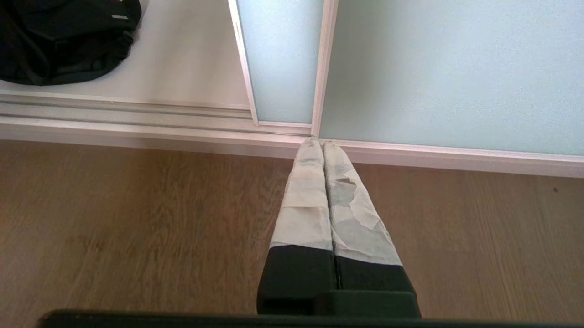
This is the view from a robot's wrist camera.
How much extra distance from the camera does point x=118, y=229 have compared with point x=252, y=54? 170 millimeters
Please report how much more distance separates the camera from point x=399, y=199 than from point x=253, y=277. 105 millimeters
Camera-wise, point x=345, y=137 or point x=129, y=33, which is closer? Point x=345, y=137
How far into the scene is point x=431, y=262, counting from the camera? 712 millimeters
